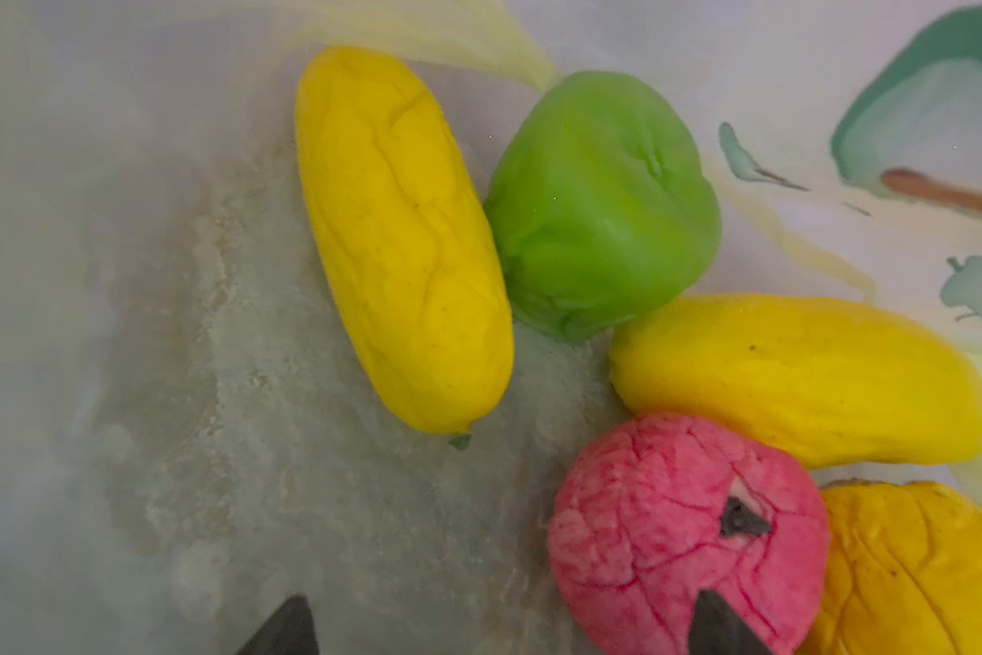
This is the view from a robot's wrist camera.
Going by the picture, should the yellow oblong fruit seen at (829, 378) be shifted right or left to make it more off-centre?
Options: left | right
right
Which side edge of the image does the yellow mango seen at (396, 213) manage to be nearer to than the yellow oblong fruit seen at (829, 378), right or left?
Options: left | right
left
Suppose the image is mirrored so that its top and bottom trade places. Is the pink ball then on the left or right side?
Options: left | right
right
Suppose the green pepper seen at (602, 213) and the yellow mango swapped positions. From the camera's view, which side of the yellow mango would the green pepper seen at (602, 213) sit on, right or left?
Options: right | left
left
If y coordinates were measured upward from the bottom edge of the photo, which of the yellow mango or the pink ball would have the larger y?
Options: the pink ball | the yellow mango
the yellow mango
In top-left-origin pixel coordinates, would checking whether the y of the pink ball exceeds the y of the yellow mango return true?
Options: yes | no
yes
